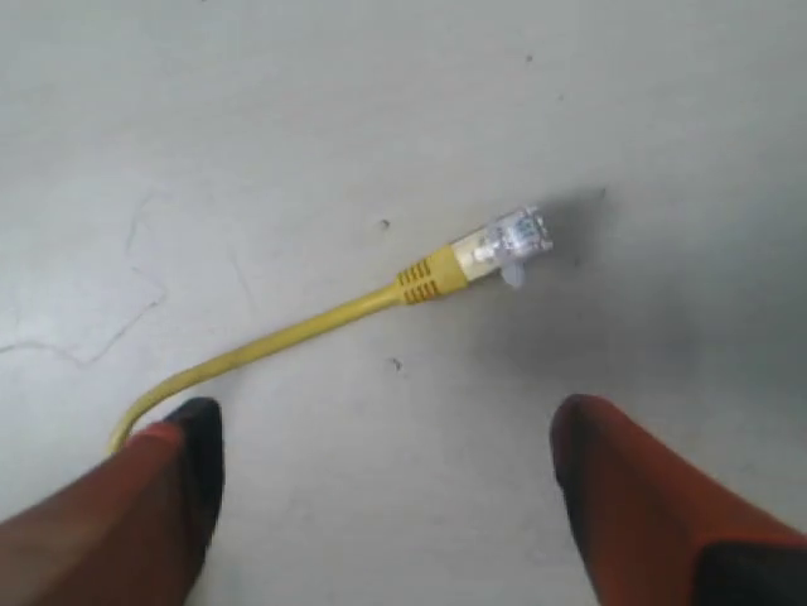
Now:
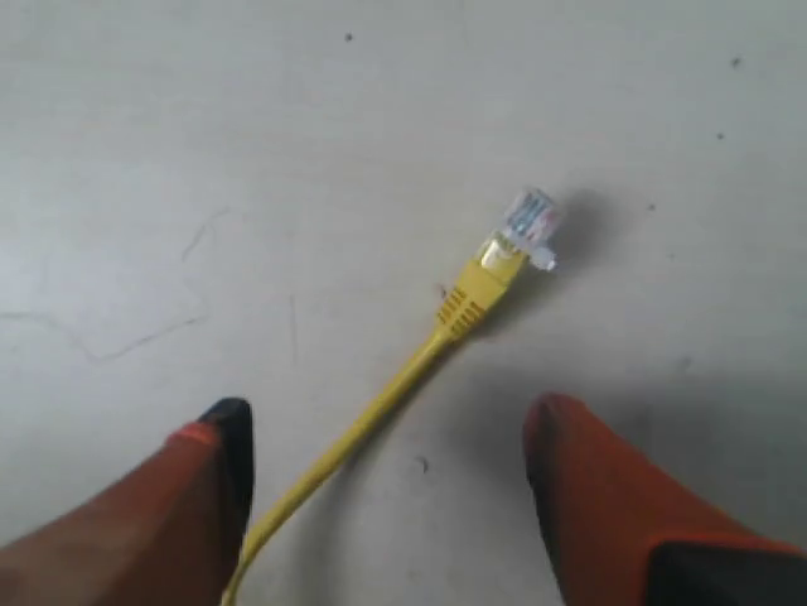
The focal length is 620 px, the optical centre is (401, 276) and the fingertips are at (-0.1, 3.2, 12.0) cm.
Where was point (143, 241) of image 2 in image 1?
[87, 245]
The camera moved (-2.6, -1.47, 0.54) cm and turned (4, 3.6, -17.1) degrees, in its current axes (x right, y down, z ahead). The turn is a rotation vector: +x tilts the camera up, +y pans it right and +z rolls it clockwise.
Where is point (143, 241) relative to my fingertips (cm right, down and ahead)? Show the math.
In image 1: (87, 245)
Lens distortion: small
With the camera's turn undone = (87, 245) rotated by (-4, -3.6, 17.1) degrees = (57, 188)
Disparity in x = 57 - 143 = -86 px
Pixels from centre = 57 - 401 = -344 px
Depth = (focal length · move right - pixels from centre · move ahead) / disparity = (620 · (-2.6) - (-344) · 0.54) / (-86) = (-1612 - (-185.76)) / (-86) = -1426.24 / (-86) = 16.6 cm
Right of the camera = (x - centre x) · depth / focal length = (143 - 401) · 16.6 / 620 = -6.9 cm
Down from the camera = (y - centre y) · depth / focal length = (241 - 276) · 16.6 / 620 = -0.9 cm
Offset = (right, down, depth) - fingertips = (-6.9, -0.9, 16.6) - (-0.1, 3.2, 12.0) = (-6.8, -4.1, 4.6) cm
Between the fingers? no
